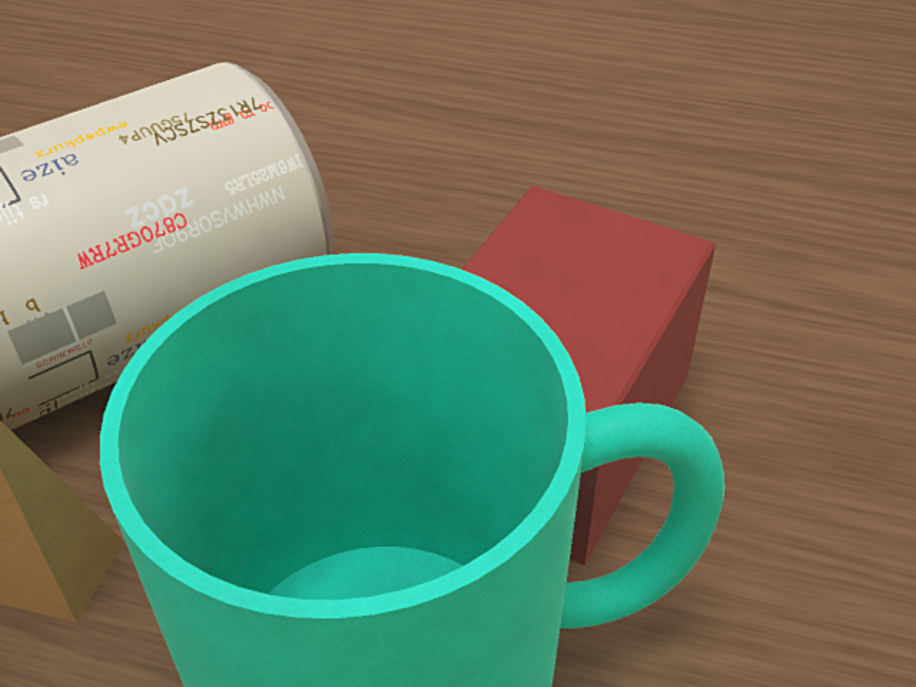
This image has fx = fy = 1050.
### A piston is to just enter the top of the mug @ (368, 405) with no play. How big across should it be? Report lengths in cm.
7.4 centimetres.

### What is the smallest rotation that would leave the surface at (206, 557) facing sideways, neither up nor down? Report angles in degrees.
1 degree.

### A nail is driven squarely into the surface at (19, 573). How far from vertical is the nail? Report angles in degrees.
90 degrees.

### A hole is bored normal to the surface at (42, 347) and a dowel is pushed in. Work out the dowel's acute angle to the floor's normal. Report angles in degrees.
83 degrees.

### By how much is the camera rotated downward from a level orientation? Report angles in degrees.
44 degrees.

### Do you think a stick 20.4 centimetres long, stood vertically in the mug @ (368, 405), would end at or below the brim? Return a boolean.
False

